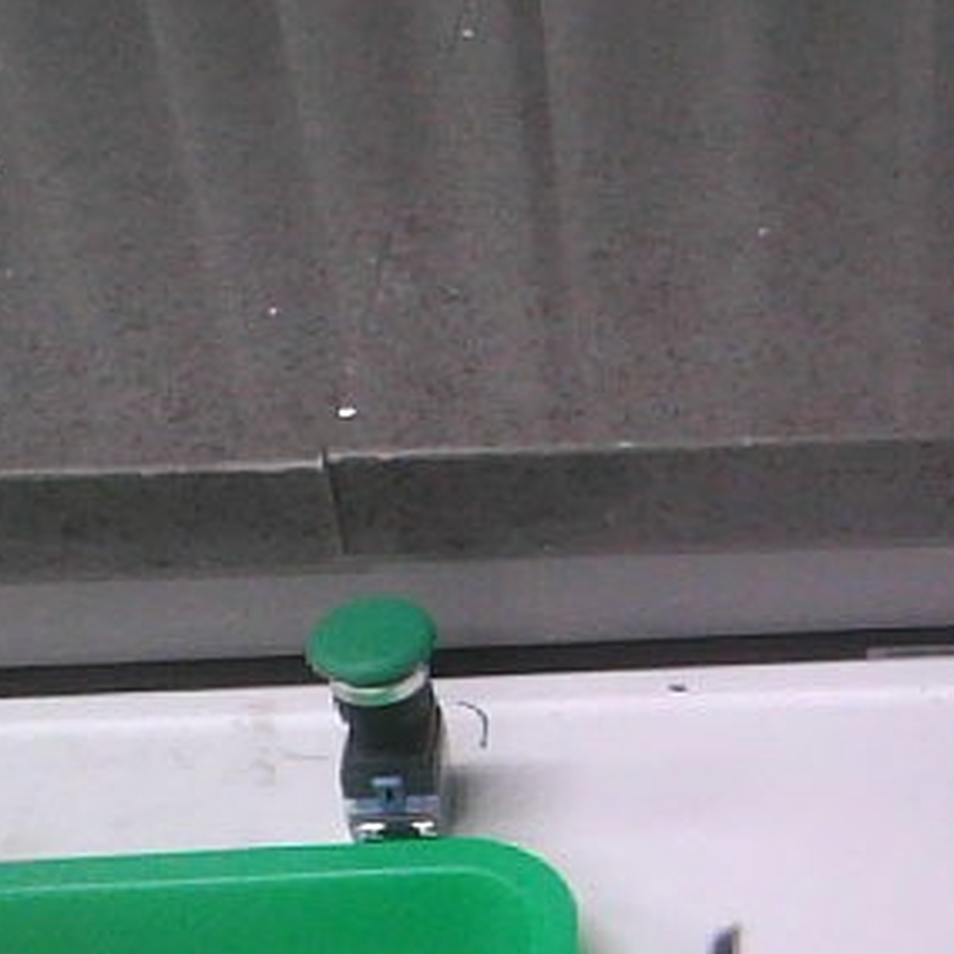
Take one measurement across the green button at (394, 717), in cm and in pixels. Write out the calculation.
Physical span ~ 3.0 cm
Edge pixels: (339, 722), (440, 714)
Span in pixels = sqrt((440 - 339)**2 + (722 - 714)**2) = 101 px
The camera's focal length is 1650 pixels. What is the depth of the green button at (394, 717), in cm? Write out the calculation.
Distance = focal length * physical span / span in pixels = 1650 * 3.0 / 101 = 49.0 cm
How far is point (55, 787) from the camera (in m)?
0.555
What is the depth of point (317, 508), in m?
0.541
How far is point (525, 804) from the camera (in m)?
0.540
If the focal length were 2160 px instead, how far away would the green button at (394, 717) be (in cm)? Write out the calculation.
Distance = focal length * physical span / span in pixels = 2160 * 3.0 / 101 = 64.2 cm
